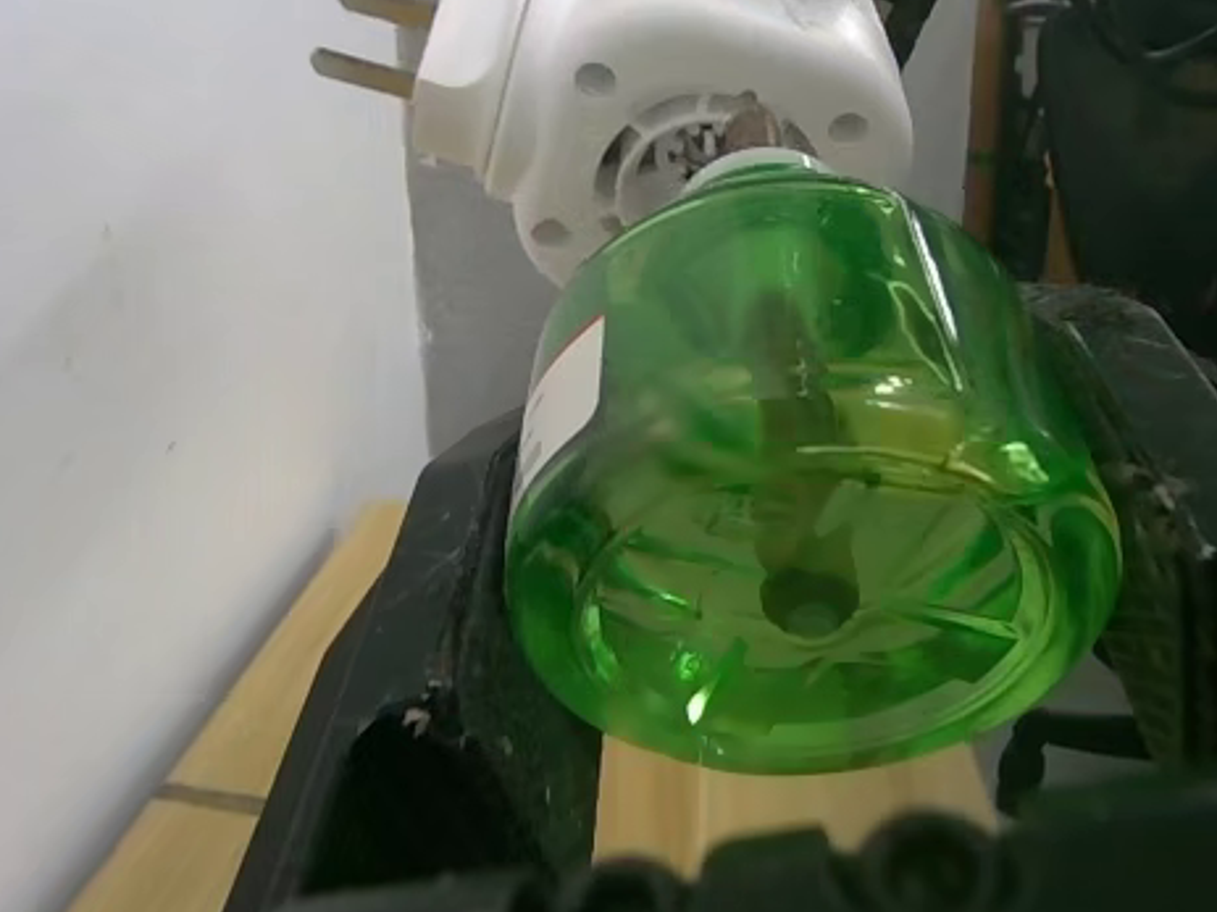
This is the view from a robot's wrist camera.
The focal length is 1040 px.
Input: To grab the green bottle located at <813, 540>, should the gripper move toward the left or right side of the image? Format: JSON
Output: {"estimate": "right"}
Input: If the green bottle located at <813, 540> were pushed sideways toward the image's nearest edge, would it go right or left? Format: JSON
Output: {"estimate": "right"}
